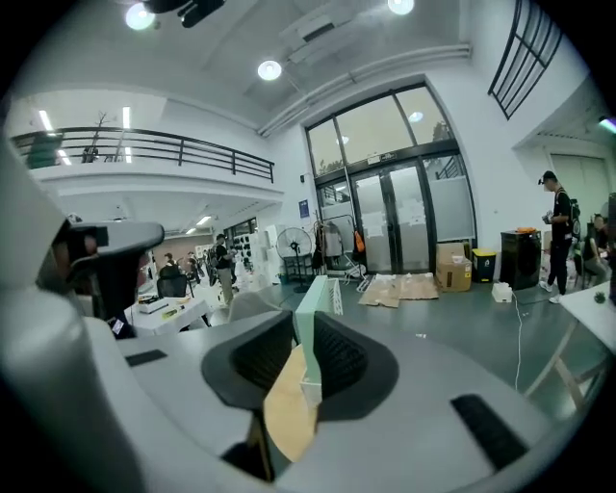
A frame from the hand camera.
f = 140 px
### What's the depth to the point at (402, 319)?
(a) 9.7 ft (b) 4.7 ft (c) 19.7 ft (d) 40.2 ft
b

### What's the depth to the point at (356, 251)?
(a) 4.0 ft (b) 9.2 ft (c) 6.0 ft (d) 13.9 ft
b

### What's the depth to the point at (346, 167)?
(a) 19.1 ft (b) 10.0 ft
b

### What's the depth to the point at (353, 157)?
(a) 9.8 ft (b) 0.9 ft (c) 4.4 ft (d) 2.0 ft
a

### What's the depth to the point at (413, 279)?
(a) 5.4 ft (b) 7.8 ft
b

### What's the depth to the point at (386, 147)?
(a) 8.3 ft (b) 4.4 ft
a

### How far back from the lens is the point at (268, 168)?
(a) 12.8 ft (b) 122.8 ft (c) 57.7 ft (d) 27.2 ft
a

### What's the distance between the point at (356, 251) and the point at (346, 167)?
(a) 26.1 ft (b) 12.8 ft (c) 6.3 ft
c

